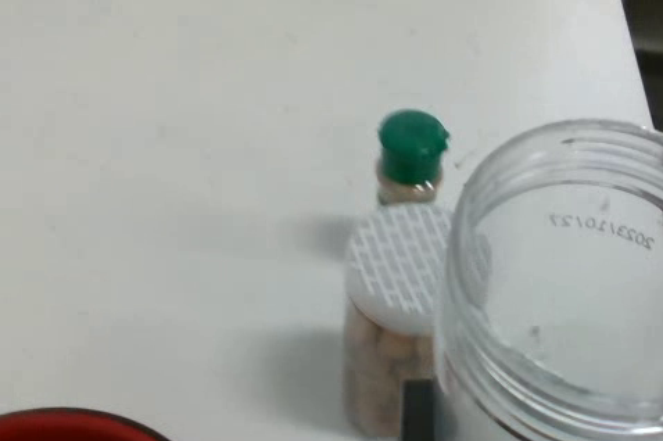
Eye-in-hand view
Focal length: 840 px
**Question:** Looking at the green cap, how wide is it?
**Answer:** That'd be about 3.4 cm.

**Question:** Can you estimate how far the white-lidded jar seen at 398,246 is from the green cap seen at 414,137?
**Answer:** roughly 9.3 cm

